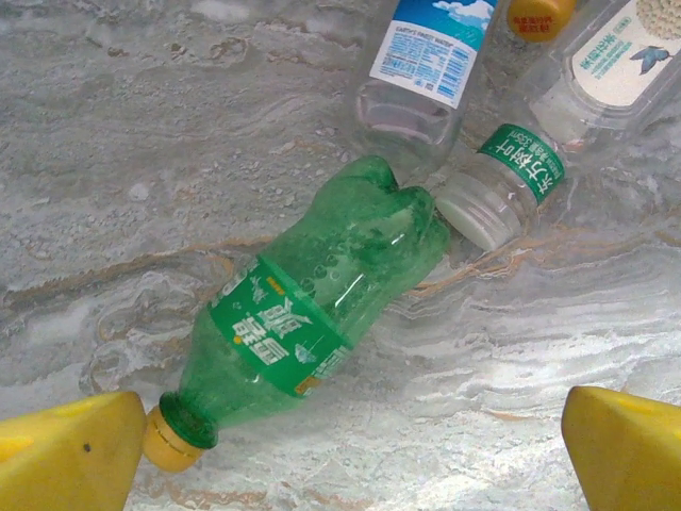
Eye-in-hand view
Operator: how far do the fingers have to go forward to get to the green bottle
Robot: 68mm ahead.
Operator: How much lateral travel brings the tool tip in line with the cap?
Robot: About 74mm to the left.
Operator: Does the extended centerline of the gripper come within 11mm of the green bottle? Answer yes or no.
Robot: No
